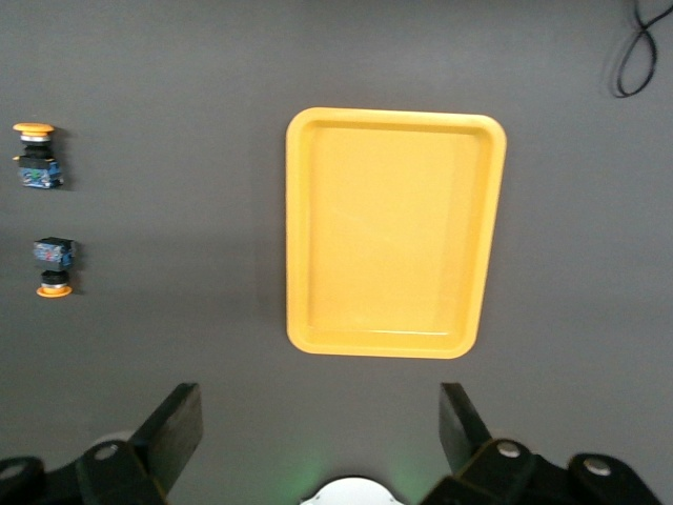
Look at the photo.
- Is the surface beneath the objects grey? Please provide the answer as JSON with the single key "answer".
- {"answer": "yes"}
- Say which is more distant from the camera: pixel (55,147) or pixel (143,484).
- pixel (55,147)
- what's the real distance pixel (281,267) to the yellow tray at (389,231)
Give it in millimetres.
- 159 millimetres
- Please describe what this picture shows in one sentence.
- A yellow tray with rounded corners lies on a grey surface, with two small devices bearing orange discs to its left, a black cable at the upper right, and dark gripper parts along the bottom edge.
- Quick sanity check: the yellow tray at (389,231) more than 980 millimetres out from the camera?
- no
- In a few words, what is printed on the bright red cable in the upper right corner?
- The cable is black, with no visible print.
